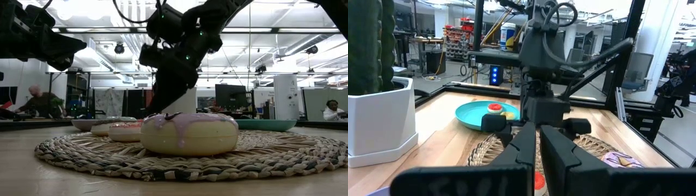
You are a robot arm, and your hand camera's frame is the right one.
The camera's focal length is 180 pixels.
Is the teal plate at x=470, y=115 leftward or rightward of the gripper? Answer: left
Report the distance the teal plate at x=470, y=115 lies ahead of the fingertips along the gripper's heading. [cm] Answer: around 31.3 cm
